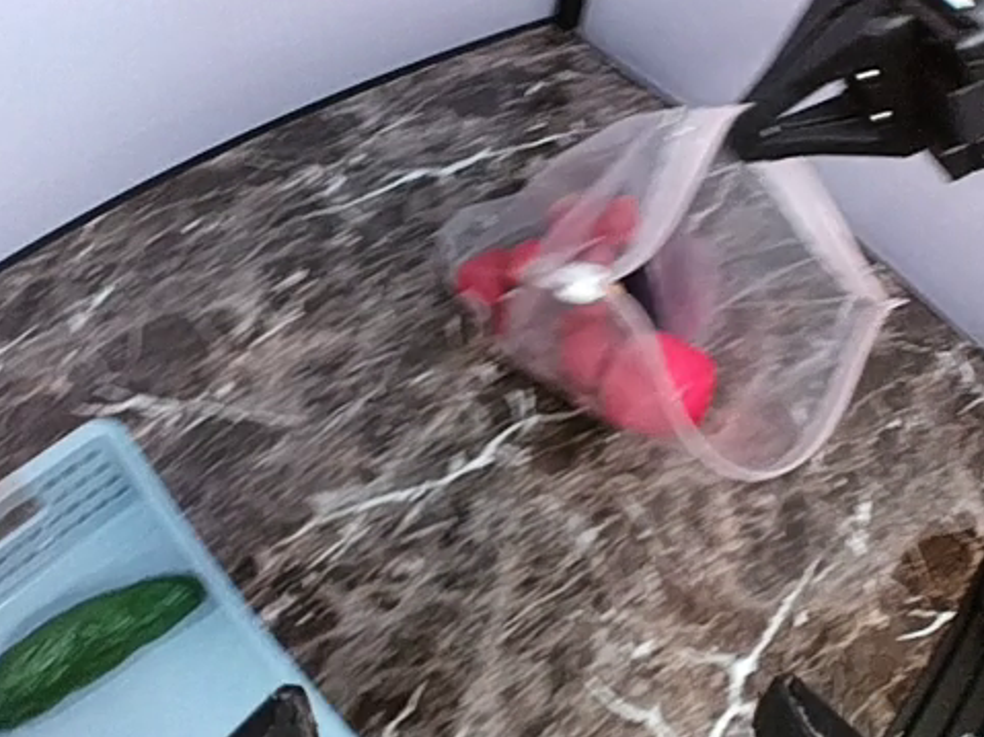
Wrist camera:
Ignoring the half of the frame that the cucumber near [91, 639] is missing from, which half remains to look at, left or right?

Left

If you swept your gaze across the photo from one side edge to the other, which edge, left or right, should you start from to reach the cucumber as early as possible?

Left

